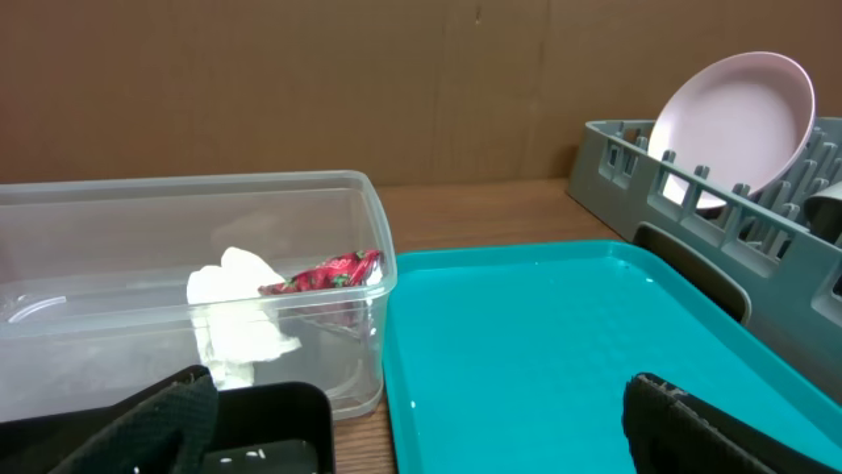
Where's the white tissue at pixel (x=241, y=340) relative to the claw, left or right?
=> left
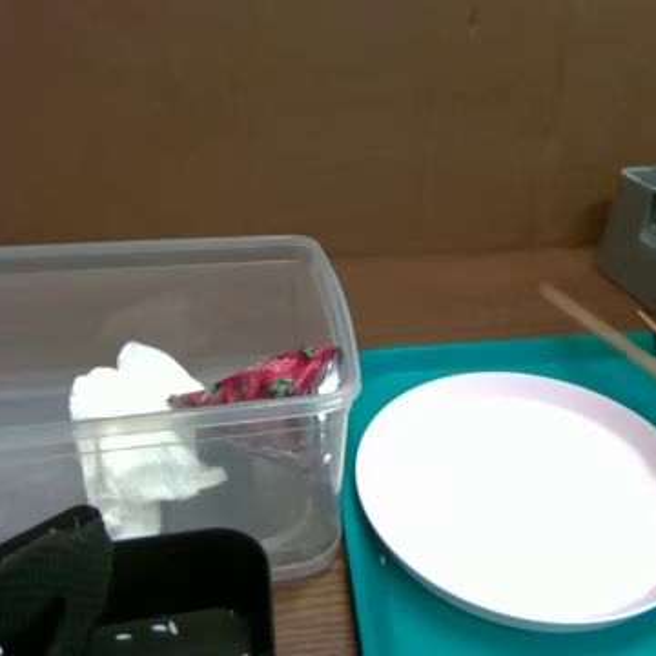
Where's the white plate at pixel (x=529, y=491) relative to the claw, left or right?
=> right
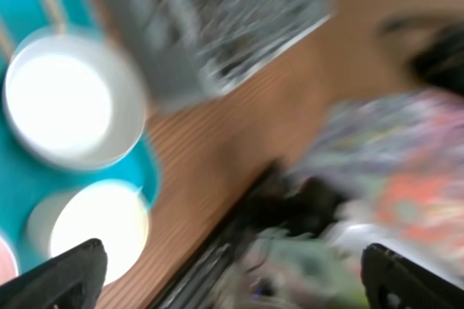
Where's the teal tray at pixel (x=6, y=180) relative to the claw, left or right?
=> left
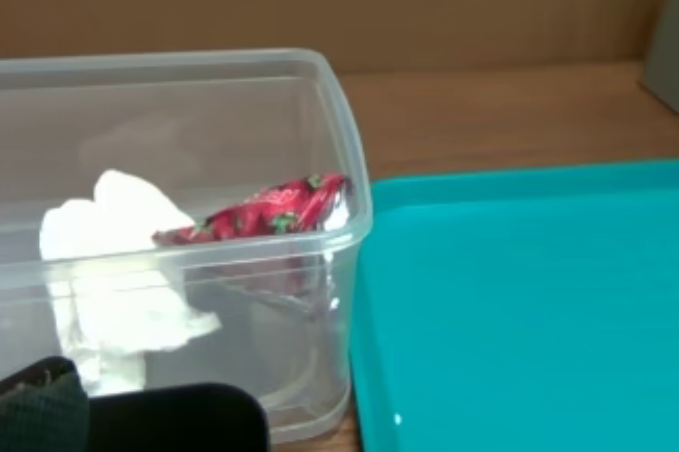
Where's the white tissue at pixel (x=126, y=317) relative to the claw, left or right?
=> left
